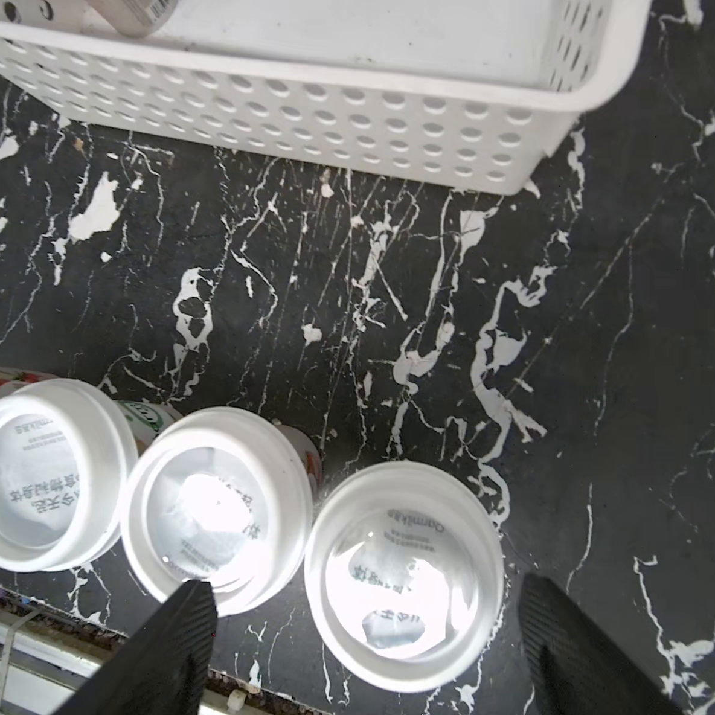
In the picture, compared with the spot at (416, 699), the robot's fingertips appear higher.
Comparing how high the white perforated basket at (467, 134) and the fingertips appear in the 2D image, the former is higher.
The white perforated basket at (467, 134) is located 0.16 m from the end effector's fingertips.
